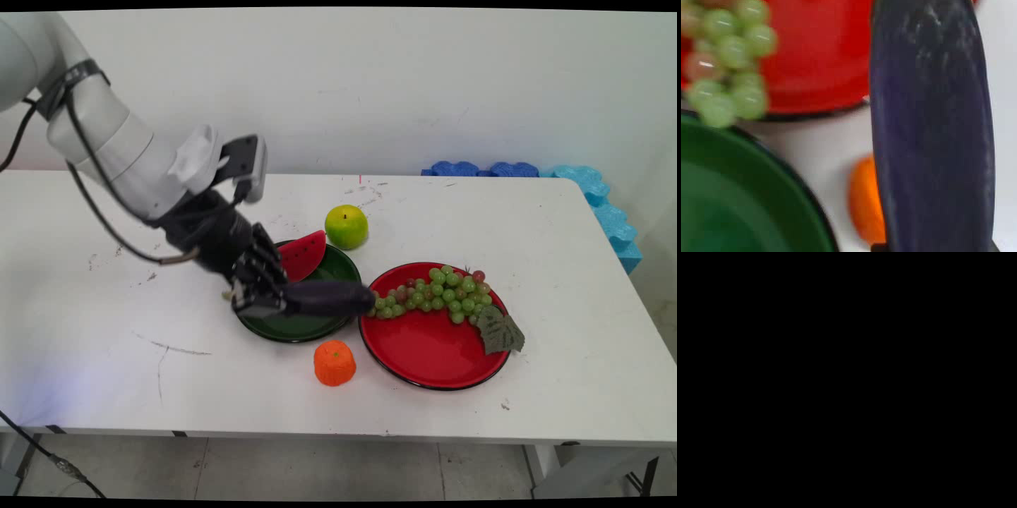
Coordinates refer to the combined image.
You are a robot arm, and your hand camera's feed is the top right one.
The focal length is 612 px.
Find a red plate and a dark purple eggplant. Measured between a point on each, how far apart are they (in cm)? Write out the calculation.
Red plate: at (814, 54), depth: about 37.7 cm
Dark purple eggplant: at (934, 156), depth: about 16.5 cm
Difference across the image: about 8.8 cm
Depth difference = 37.7 - 16.5 = 21.2 cm
Straight-line distance = sqrt(difference across the image^2 + depth difference^2) = sqrt(8.8^2 + 21.2^2) = 23.0 cm
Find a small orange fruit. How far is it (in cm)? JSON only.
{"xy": [865, 201], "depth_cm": 32.2}
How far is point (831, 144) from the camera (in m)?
0.37
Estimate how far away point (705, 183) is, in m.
0.35
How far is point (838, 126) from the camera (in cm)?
37.2
